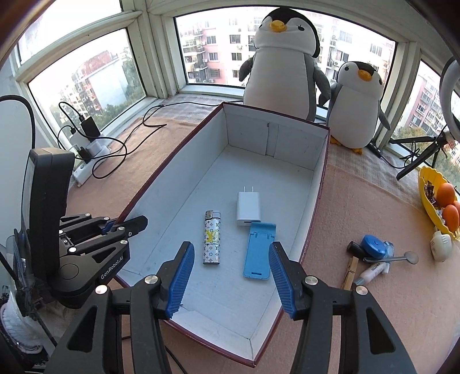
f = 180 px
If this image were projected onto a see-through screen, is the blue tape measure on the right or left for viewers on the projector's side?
right

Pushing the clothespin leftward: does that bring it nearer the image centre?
yes

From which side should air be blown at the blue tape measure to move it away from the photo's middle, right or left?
left

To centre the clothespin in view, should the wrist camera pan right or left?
right

